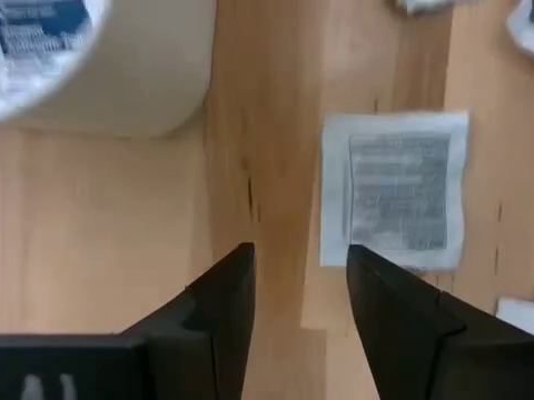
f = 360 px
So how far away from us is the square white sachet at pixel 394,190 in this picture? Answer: 0.125 meters.
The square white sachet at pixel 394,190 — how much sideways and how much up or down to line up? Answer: Right 0.031 meters, up 0.017 meters.
